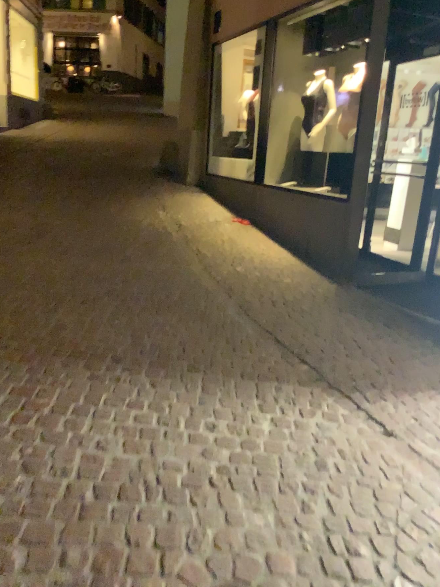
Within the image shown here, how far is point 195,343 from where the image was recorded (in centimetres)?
324

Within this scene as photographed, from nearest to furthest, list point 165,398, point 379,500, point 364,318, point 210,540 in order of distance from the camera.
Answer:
point 210,540 < point 379,500 < point 165,398 < point 364,318

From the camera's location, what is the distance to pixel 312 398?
2.86 meters

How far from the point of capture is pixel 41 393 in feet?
7.97

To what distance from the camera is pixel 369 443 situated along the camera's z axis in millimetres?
2522

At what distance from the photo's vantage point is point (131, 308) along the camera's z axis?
3.56 metres

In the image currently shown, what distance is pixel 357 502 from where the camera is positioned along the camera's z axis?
2074 millimetres

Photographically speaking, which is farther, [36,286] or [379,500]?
[36,286]

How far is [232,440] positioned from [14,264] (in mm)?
2473

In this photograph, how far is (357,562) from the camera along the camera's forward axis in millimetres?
1774

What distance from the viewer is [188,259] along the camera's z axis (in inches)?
191

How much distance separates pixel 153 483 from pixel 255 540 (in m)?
0.44

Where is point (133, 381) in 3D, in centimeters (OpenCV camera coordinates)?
(-45, 45, 270)

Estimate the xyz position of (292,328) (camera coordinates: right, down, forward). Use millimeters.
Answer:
(506, 246, 3667)

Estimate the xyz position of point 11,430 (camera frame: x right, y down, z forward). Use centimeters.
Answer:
(-85, 56, 213)

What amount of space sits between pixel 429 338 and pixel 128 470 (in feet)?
8.26

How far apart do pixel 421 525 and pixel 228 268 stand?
118 inches

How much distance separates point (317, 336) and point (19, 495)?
7.53 ft

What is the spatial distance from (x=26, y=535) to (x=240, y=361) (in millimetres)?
1685

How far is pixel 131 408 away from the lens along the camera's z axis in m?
2.46

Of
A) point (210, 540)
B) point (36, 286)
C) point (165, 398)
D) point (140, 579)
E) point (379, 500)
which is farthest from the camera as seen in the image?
point (36, 286)

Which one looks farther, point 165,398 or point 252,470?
point 165,398

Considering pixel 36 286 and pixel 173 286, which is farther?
pixel 173 286
